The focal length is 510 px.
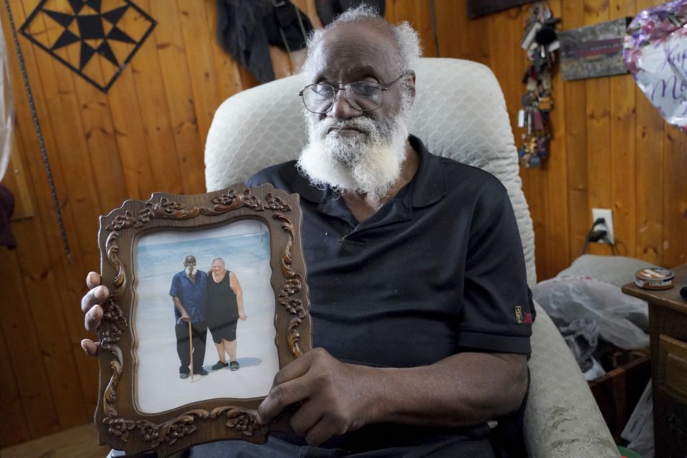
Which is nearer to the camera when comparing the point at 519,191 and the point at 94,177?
the point at 519,191

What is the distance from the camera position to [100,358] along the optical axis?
75 cm

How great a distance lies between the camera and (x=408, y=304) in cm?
99

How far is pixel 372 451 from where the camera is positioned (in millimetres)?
884

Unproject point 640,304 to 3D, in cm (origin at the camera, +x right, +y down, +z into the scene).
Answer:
(92, 23, 158)

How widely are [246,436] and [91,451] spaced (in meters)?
1.70

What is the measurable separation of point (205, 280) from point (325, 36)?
0.66 m

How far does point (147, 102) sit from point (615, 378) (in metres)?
1.97

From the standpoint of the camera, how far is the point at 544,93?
6.94 ft

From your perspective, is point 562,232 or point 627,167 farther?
point 562,232

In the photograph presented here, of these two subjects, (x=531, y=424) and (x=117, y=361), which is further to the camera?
(x=531, y=424)

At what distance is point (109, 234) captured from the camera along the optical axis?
2.60 feet

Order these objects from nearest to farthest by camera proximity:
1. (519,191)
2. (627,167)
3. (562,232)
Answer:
(519,191) < (627,167) < (562,232)

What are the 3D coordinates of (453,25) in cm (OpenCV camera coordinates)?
(55, -101, 256)

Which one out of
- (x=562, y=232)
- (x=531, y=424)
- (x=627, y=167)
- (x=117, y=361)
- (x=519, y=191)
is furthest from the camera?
(x=562, y=232)

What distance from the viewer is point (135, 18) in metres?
2.08

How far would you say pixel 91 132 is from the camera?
2.08 meters

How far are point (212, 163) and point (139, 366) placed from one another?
757 mm

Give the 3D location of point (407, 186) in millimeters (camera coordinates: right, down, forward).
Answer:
(138, -92, 1109)

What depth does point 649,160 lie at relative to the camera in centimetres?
178

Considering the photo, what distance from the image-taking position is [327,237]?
3.53 ft

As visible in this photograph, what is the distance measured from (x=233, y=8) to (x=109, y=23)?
494mm

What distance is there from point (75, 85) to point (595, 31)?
1974 millimetres
